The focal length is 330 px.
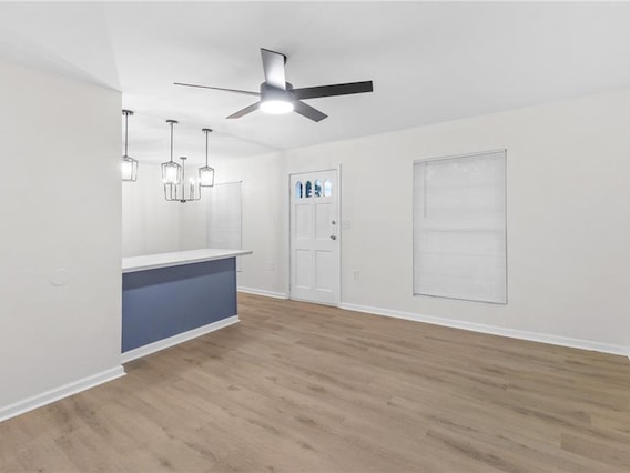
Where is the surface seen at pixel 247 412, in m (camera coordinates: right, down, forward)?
(-0.44, 1.16, 2.18)

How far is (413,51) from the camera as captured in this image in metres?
2.34

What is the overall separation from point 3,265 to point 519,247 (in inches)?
173

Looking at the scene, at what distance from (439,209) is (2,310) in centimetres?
411

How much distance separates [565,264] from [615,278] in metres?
0.38

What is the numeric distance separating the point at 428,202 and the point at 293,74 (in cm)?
232

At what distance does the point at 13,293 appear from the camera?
2.21m

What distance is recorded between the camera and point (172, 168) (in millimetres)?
3932

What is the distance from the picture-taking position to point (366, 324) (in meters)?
4.02

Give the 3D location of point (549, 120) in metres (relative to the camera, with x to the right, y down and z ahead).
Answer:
(2.34, -1.16, 3.28)

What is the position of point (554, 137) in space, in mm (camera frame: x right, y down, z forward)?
(2369, -984, 3257)

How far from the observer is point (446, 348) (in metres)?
3.24

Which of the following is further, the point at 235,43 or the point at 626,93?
the point at 626,93

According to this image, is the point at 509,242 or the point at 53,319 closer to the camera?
the point at 53,319

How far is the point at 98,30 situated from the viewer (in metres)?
2.07

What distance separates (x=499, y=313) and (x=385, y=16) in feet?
10.3

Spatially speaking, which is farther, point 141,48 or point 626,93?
point 626,93

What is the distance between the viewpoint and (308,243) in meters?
5.18

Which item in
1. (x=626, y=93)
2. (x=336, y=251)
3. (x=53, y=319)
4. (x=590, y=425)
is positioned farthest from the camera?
(x=336, y=251)

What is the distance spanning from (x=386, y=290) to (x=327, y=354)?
5.18ft

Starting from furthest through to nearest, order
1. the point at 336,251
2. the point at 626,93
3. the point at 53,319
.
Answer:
the point at 336,251 → the point at 626,93 → the point at 53,319

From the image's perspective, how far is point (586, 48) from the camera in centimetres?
227

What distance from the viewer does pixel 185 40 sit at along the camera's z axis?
2190mm
